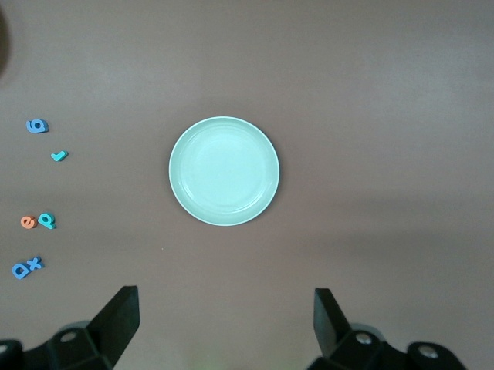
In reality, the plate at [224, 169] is 20 cm wide.
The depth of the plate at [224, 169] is 55 cm.
